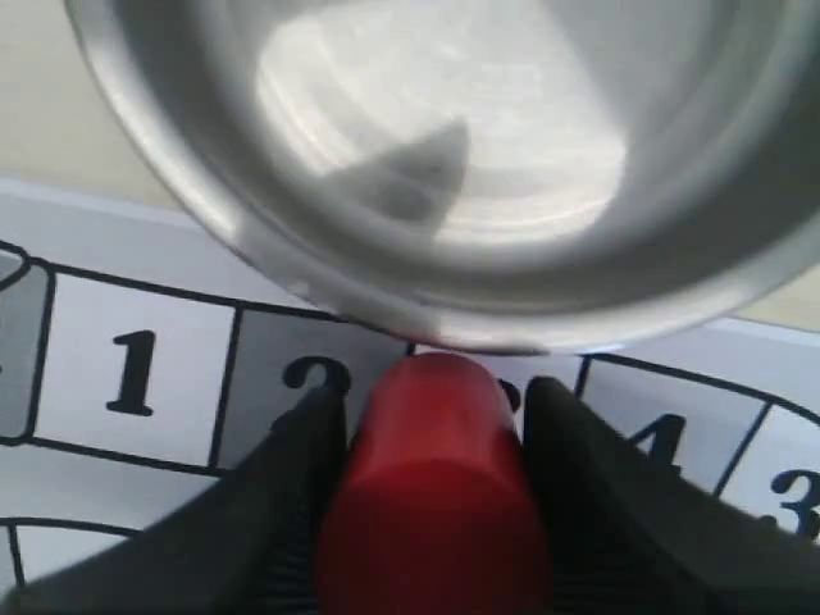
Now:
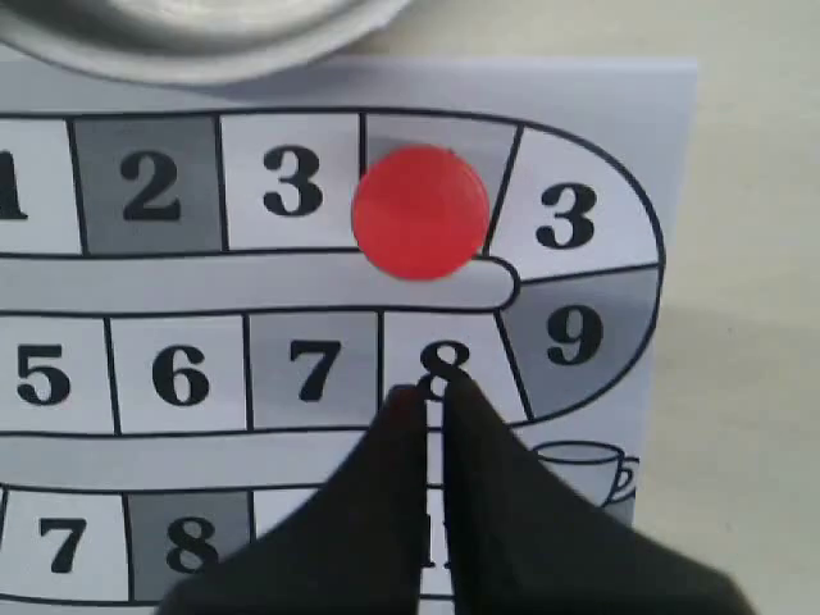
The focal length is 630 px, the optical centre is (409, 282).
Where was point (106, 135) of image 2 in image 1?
[277, 333]
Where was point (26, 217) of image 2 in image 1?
[150, 411]
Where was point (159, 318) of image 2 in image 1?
hidden
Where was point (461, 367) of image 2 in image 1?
out of view
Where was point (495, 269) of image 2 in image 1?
hidden
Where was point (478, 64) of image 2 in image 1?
[730, 325]
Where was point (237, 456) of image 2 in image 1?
out of view
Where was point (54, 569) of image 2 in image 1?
out of view
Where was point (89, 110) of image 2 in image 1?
[263, 302]
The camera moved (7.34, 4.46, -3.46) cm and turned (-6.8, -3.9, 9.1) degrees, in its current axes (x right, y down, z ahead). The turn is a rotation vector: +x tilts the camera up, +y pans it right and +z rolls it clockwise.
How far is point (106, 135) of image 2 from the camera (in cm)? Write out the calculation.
In image 1: (277, 333)
Lens distortion: small
With the camera's turn undone = (277, 333) rotated by (6.8, 3.9, -9.1) degrees = (325, 275)
Parallax in x = 325 − 106 = 219 px
Pixels from centre = 325 − 409 = -84 px
Depth = (focal length × move right − pixels from centre × move ahead) ÷ parallax = (630 × 7.34 − (-84) × (-3.46)) ÷ 219 = (4624.2 − 290.64) ÷ 219 = 4333.56 ÷ 219 = 19.8 cm
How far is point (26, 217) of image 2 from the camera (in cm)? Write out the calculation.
In image 1: (150, 411)
Lens distortion: small
With the camera's turn undone = (150, 411) rotated by (6.8, 3.9, -9.1) degrees = (220, 367)
Parallax in x = 220 − 26 = 194 px
Pixels from centre = 220 − 409 = -189 px
Depth = (focal length × move right − pixels from centre × move ahead) ÷ parallax = (630 × 7.34 − (-189) × (-3.46)) ÷ 194 = (4624.2 − 653.94) ÷ 194 = 3970.26 ÷ 194 = 20.5 cm
